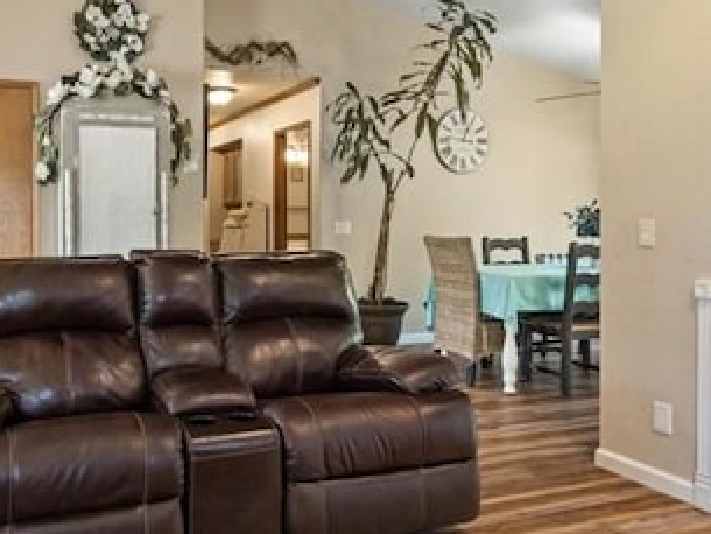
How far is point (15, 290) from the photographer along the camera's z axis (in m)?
2.55

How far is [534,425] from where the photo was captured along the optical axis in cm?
444

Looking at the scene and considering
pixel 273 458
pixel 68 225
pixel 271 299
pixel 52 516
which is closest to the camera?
pixel 52 516

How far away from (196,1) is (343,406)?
346 centimetres

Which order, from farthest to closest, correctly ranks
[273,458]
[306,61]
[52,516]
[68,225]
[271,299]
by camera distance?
1. [306,61]
2. [68,225]
3. [271,299]
4. [273,458]
5. [52,516]

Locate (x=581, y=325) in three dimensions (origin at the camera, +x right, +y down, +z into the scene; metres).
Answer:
(1.45, 0.37, 5.33)

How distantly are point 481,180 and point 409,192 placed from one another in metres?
0.76

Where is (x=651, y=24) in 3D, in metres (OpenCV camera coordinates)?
(1.22, -1.03, 3.37)

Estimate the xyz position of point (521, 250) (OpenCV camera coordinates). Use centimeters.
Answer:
(136, -15, 674)

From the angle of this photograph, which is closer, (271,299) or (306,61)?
(271,299)

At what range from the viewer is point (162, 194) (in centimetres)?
469

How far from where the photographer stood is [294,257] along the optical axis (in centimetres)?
316

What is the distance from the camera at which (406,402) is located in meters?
2.73

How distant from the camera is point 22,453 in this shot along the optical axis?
2.04 m

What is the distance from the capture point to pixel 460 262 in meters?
5.26

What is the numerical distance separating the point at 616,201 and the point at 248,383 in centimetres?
190

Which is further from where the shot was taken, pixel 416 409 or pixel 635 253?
pixel 635 253

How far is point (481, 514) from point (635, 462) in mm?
879

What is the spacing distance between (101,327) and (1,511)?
0.83 metres

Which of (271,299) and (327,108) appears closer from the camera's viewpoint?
(271,299)

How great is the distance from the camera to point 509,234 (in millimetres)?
7577

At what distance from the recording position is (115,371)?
102 inches

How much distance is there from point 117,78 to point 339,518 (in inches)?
123
